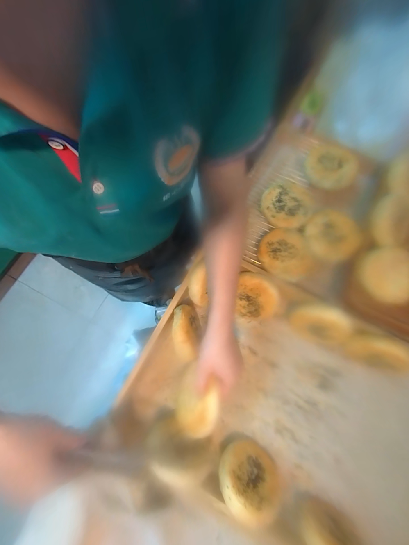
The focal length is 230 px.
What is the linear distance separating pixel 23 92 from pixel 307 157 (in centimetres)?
60.1

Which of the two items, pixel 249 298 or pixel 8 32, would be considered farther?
pixel 249 298

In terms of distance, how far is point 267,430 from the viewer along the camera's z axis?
46.5cm

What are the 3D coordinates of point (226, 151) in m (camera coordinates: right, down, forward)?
(0.027, -0.146, 0.273)

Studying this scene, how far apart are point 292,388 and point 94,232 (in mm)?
473

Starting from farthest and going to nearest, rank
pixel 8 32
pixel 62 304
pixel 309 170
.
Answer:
pixel 62 304 → pixel 309 170 → pixel 8 32

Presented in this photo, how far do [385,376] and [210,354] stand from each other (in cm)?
34.9

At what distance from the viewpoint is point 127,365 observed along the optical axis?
1267 mm

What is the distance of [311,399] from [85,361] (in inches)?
46.40

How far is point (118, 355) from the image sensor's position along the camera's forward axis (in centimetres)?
128.5

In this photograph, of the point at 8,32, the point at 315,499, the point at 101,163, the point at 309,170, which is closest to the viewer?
the point at 8,32

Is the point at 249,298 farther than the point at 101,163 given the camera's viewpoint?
Yes

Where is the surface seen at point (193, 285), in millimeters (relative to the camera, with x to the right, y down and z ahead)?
(-21, 25, 450)

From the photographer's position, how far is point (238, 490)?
360 mm

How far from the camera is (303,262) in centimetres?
46.3

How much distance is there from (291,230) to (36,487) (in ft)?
1.811

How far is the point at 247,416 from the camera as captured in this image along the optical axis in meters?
0.471

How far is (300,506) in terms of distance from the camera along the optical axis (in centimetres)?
42.4

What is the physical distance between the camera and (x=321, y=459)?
0.452 meters

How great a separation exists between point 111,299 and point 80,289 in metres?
0.195

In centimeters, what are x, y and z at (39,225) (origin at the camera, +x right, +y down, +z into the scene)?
(-14.3, -4.1, 19.8)

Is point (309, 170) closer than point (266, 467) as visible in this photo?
No

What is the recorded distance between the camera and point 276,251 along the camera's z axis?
0.483 meters
